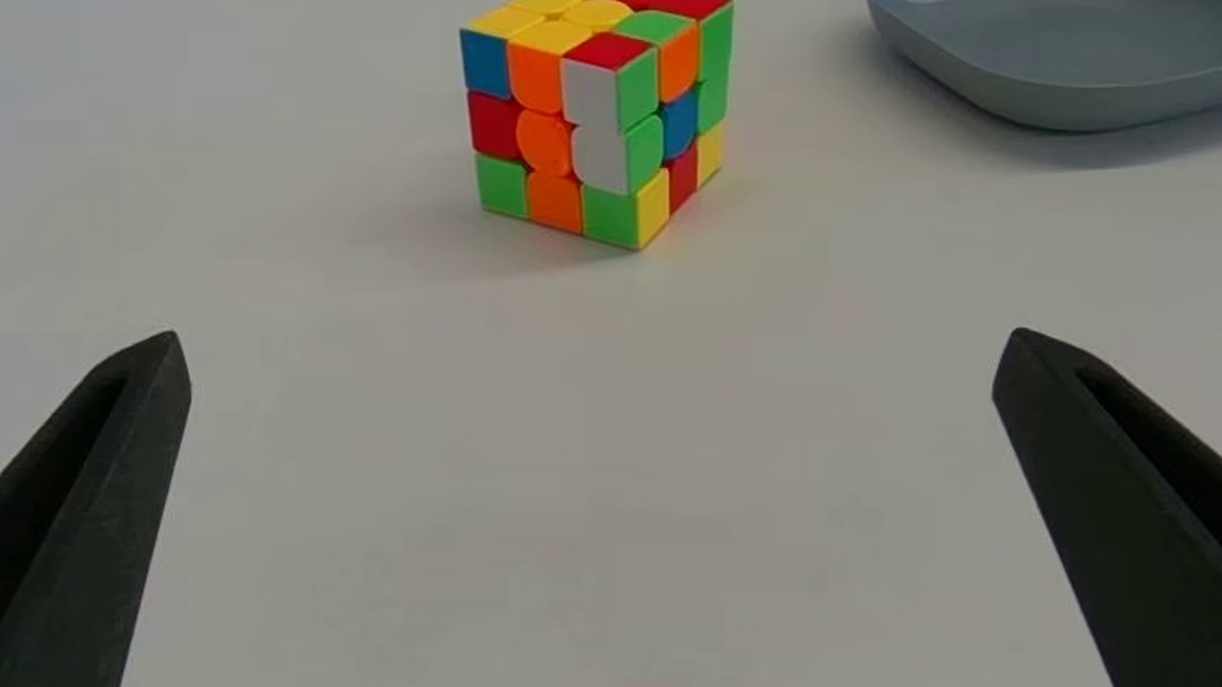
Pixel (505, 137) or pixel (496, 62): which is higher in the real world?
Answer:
Pixel (496, 62)
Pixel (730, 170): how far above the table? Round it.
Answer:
0cm
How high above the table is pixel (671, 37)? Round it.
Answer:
6cm
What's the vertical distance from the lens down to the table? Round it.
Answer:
17cm
